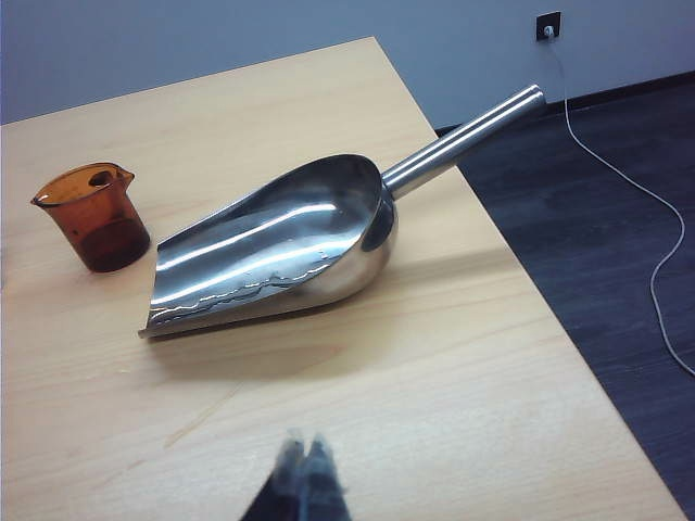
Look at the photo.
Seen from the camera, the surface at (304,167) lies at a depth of 33 cm.
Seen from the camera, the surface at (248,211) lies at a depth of 33 cm.
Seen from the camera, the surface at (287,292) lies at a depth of 25 cm.
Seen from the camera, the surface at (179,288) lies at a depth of 32 cm.
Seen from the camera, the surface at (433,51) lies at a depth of 174 cm.
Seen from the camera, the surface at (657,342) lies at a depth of 111 cm.
